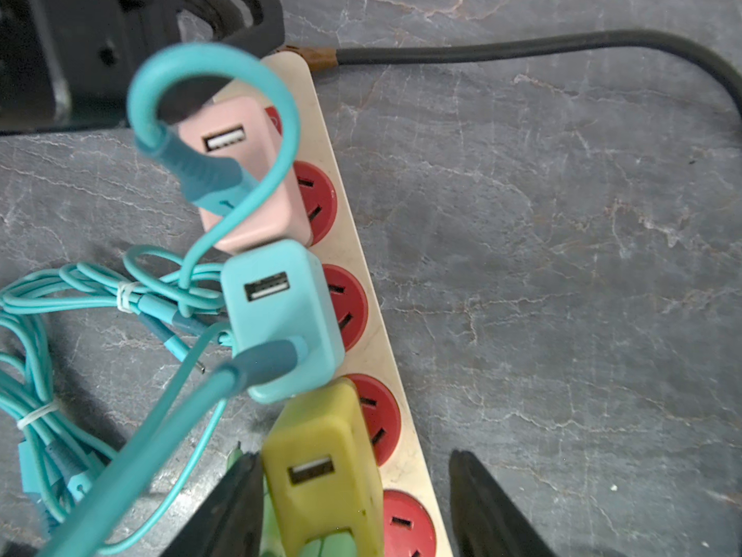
the yellow-green plastic charger block near (322, 446) from fingertips, gripper axes - Left 9 mm / up 11 mm / back 2 mm.
the cream power strip near (376, 347) side-to-side offset from the jaws - Right 7 mm.
fingertip approach offset of the cream power strip near (376, 347) - 55 mm.
